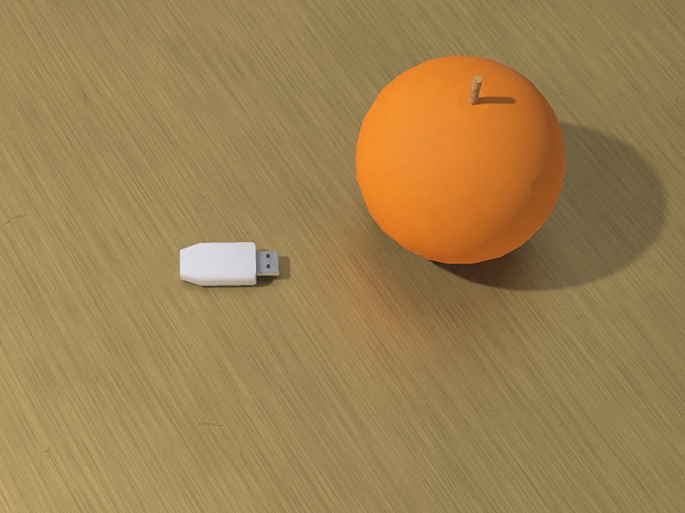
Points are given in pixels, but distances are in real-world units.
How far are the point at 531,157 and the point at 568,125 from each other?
0.244ft

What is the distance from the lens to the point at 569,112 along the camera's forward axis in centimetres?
50.6

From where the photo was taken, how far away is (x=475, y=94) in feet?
1.406

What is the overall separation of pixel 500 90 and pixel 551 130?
19mm

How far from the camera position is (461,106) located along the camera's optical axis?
432 millimetres

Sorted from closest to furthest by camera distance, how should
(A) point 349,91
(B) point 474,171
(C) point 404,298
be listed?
1. (B) point 474,171
2. (C) point 404,298
3. (A) point 349,91

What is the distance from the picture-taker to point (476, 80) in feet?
1.393

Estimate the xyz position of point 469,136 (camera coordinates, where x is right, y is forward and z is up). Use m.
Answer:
(0.036, 0.429, 0.034)

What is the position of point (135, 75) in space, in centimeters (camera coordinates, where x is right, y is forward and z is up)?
(-6.8, 50.3, 5.9)

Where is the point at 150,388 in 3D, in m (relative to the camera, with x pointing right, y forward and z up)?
(-0.055, 0.444, -0.038)

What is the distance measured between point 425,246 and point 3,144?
0.141m

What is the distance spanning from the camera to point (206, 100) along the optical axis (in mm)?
500

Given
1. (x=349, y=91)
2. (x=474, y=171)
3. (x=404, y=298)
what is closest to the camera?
(x=474, y=171)

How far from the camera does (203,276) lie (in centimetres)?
45.8

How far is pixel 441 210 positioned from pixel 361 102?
83 mm

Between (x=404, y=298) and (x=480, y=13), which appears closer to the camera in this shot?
(x=404, y=298)

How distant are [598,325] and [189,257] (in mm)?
125

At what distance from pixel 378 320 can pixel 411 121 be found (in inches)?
2.52

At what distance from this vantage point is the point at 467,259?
0.449m

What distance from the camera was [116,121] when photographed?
1.618 ft

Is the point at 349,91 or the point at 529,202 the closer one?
the point at 529,202

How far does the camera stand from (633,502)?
17.10 inches
